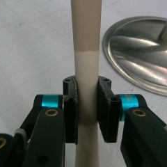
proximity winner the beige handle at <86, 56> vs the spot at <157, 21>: beige handle at <86, 56>
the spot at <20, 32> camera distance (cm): 21.4
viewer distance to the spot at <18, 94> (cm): 15.3
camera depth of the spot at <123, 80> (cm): 17.1
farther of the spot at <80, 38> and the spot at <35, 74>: spot at <35, 74>
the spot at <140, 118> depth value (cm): 6.7
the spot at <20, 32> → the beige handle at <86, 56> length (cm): 17.6
